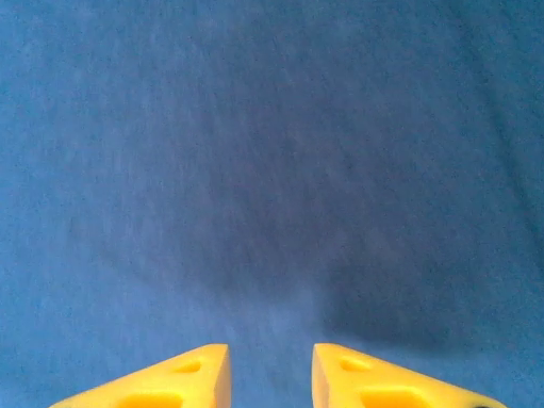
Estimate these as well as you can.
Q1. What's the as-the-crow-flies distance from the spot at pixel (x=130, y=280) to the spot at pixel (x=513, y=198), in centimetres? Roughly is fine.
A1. 10 centimetres

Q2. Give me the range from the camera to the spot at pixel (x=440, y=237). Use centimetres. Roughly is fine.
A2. 9 centimetres

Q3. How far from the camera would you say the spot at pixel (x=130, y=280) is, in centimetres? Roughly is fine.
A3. 11 centimetres

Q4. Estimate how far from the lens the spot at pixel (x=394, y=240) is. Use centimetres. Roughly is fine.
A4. 9 centimetres

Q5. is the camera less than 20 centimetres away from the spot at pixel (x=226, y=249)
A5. Yes

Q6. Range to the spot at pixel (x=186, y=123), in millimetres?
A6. 97 millimetres

